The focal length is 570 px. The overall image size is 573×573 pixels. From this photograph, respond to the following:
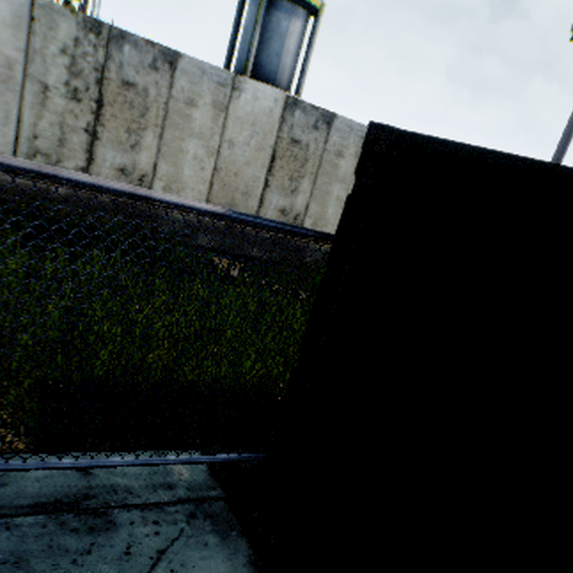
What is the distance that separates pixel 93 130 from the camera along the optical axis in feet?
37.9

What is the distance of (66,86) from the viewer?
1113 centimetres

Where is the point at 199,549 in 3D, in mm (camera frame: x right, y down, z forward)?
(-597, 1825, 3780)

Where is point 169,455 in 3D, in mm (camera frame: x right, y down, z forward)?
(-991, 1461, 4805)

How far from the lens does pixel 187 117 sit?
12.2 m

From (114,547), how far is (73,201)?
925 cm

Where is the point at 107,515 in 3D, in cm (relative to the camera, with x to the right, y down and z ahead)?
(-124, 161, 389)

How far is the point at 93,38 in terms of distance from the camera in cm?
1109

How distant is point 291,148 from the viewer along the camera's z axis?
13.4 metres

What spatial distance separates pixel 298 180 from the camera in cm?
1373

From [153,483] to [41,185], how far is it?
8553 mm

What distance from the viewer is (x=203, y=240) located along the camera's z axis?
43.1 ft

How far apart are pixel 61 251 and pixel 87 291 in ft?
3.11

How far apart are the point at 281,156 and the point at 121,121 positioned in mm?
3465

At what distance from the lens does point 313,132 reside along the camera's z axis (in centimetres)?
1349

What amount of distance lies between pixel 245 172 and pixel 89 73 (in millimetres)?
3520

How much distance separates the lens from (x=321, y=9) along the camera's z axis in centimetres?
3134
